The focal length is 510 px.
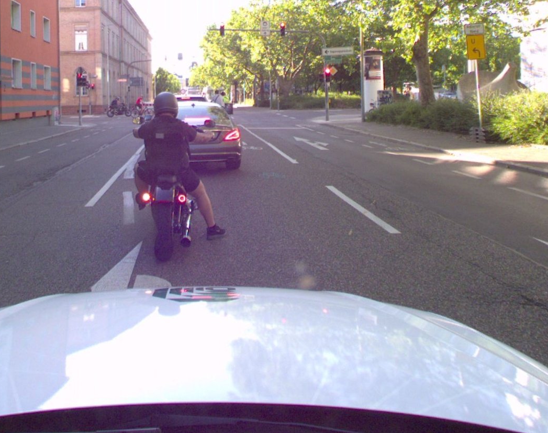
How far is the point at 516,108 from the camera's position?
1541cm

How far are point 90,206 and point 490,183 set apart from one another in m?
6.77

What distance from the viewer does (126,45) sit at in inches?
2322

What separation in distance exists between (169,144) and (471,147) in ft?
39.0

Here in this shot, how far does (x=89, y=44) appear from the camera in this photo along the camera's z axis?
4392cm

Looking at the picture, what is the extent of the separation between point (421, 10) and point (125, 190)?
55.8 feet

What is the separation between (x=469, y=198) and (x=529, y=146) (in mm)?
7359

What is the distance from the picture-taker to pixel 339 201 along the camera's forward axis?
7.67 m

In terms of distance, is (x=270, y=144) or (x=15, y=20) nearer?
(x=270, y=144)

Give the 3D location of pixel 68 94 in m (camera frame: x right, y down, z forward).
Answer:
(-19.58, -11.05, 44.68)

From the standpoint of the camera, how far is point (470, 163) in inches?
489

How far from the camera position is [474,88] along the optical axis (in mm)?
19100

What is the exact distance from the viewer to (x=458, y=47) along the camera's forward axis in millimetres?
21896

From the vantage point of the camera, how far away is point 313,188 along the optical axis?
8820 mm

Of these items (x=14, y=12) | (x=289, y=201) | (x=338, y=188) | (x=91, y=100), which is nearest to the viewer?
(x=289, y=201)

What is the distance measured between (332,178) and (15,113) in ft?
60.2

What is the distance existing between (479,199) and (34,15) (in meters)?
24.1

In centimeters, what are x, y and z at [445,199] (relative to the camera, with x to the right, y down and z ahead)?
(241, -33, 809)

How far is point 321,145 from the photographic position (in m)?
15.9

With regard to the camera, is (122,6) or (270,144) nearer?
(270,144)

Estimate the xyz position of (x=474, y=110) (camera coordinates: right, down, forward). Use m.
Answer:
(6.07, -3.33, 16.67)

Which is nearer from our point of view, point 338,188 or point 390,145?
point 338,188

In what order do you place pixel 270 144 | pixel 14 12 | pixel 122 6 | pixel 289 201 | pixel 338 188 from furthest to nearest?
pixel 122 6 > pixel 14 12 > pixel 270 144 > pixel 338 188 > pixel 289 201
